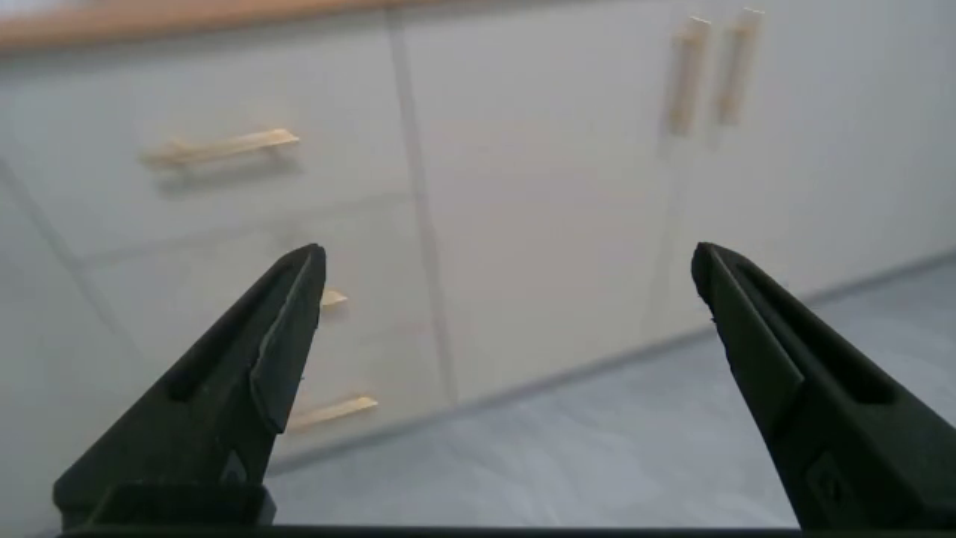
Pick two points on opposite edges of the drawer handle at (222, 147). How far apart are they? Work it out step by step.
True span ≈ 15.9 cm
Edges: (141, 159), (296, 137)
Apparent span = √((296 − 141)² + (159 − 137)²) = 157 px
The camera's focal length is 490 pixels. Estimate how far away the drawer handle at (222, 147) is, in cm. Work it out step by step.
Distance = focal length × true span / apparent span = 490 × 15.9 / 157 = 49.6 cm
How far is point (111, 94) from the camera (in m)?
0.47
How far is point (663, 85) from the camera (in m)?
0.68
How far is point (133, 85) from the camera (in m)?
0.47
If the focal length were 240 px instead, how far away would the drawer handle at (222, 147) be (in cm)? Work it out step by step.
Distance = focal length × true span / apparent span = 240 × 15.9 / 157 = 24.3 cm
